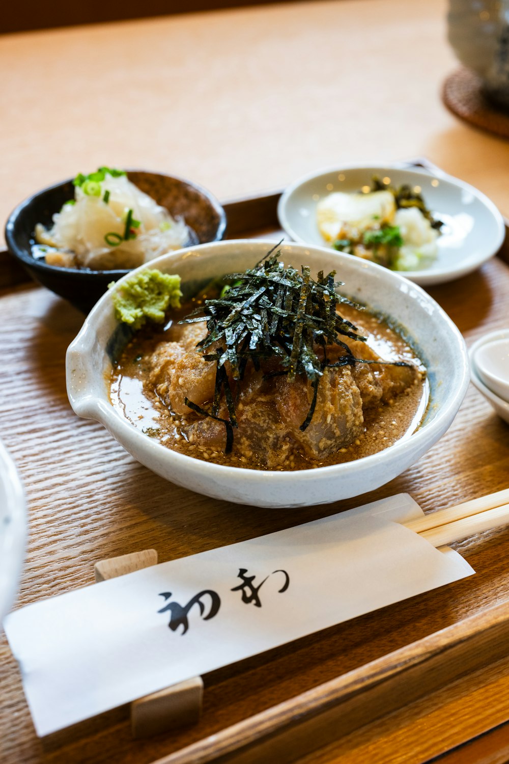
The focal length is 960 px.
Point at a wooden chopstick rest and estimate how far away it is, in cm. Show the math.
Location: (166, 699)
Edge pixels: (123, 555), (173, 728)
Apparent size = sqrt((173 - 123)**2 + (728 - 555)**2) = 180 px
Actual size ~ 5.4 cm
Distance from the camera = focal length * actual size / apparent size = 960 * 5.4 / 180 = 28.8 cm
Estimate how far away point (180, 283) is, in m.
0.41
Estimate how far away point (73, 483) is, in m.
0.36
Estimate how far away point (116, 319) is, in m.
0.38
